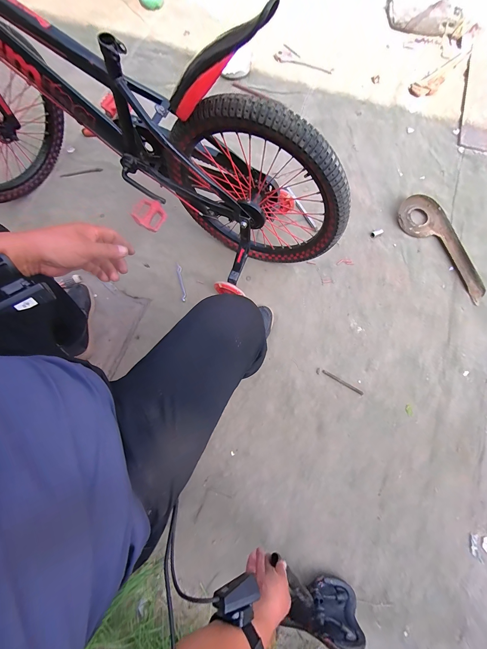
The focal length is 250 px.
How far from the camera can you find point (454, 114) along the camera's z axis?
1.018 metres

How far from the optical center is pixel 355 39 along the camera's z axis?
1080mm

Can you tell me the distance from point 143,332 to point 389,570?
99.9 centimetres

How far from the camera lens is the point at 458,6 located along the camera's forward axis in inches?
43.77

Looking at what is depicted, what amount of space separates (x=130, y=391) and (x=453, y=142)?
1.446 meters

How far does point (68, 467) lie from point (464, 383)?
3.388 feet

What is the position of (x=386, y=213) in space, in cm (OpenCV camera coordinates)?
(54.0, -41.9, 94.2)

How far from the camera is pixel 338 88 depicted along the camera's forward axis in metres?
1.062

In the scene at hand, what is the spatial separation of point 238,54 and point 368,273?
101.3cm

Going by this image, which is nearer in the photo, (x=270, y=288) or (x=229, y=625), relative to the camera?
(x=229, y=625)

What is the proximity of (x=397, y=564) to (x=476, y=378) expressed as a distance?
58.9cm

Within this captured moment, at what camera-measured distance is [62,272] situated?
1.256 feet

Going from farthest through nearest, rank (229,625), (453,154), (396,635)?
(453,154) > (396,635) > (229,625)

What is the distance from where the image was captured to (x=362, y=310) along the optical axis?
858 millimetres

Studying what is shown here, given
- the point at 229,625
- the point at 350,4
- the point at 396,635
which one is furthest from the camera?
the point at 350,4

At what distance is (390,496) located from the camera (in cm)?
71.3

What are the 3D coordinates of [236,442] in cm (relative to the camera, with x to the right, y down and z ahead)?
(-2.1, 35.3, 74.5)

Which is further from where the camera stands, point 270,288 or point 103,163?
point 103,163

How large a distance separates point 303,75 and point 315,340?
114.1 cm

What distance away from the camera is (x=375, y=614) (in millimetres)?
644

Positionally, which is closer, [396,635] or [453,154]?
[396,635]

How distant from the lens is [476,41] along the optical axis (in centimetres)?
106.6

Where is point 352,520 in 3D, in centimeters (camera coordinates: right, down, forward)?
(30.9, 55.2, 70.2)
